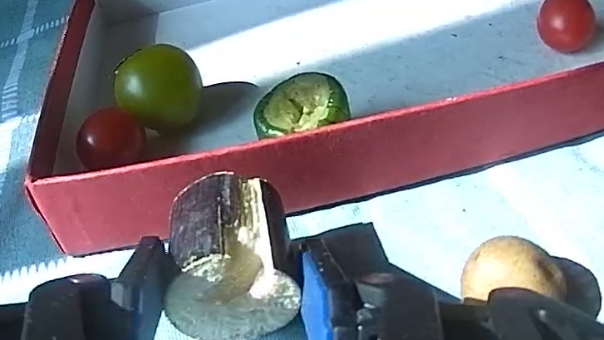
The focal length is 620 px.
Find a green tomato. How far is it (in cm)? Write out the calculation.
Pixel: (157, 86)
Edge pixels: (126, 59), (196, 114)
Size in the image = √((196 − 126)² + (114 − 59)²) = 89 px
Physical size ≈ 3.5 cm
Distance = focal length × physical size / size in the image = 620 × 3.5 / 89 = 24.4 cm
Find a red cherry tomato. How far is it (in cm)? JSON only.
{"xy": [567, 22], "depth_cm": 23.2}
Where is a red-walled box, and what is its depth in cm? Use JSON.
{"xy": [415, 2], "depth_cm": 30.1}
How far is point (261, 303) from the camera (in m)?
0.138
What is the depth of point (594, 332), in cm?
7.6
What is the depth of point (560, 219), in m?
0.171
